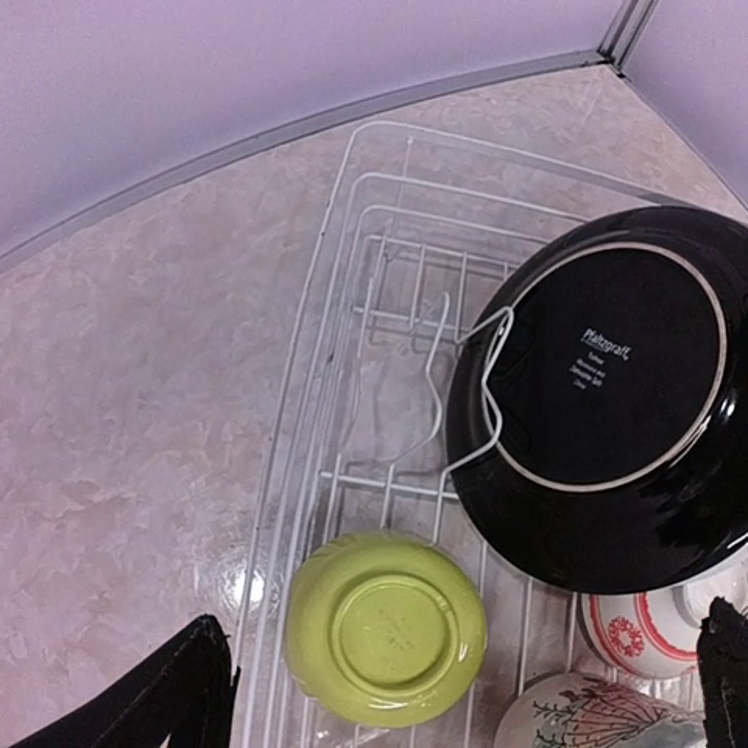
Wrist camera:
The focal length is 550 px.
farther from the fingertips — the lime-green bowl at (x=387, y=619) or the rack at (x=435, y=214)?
The rack
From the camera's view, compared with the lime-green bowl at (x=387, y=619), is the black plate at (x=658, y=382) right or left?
Right
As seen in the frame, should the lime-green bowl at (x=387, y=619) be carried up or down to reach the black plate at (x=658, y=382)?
Up
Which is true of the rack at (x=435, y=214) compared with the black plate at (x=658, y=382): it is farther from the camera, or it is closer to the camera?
Farther
